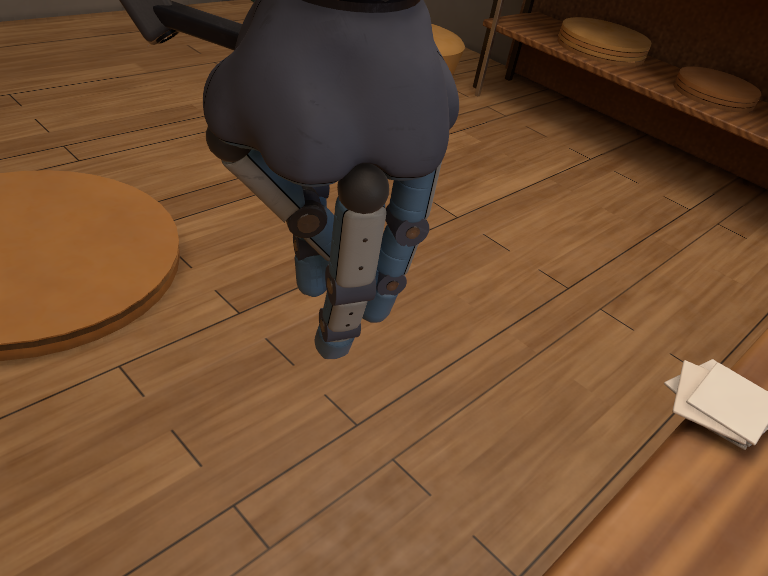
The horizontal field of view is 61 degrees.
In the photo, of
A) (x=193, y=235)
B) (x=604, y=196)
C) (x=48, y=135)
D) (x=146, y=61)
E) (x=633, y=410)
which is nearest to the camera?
(x=633, y=410)

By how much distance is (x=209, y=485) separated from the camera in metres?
1.463

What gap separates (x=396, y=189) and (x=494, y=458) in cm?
145.1

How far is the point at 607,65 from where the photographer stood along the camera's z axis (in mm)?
3063

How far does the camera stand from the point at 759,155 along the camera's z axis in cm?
309.0

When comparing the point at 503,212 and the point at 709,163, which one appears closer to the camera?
the point at 503,212

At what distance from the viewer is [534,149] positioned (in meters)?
3.129

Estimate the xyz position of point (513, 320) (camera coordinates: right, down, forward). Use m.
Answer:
(0.415, 0.104, 2.086)

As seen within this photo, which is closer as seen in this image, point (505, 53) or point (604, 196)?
point (604, 196)

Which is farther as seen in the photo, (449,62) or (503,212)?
(449,62)

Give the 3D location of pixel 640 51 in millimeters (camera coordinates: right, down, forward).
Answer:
(1213, -1118, 3080)

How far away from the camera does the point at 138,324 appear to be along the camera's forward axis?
182.0cm

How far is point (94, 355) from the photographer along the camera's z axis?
5.603 feet

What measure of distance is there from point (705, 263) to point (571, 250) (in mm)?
552

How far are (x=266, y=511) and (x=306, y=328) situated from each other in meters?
0.606

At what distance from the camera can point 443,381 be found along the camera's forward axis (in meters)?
1.827

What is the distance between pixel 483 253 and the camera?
2.361 metres

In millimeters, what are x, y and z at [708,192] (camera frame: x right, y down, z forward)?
(1519, -447, 3049)

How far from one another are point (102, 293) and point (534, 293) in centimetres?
135.7

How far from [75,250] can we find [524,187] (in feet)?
5.855

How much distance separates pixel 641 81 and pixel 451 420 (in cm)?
203.7

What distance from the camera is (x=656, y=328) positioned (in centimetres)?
216.8

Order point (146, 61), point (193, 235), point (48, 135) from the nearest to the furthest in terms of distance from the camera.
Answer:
point (193, 235) < point (48, 135) < point (146, 61)
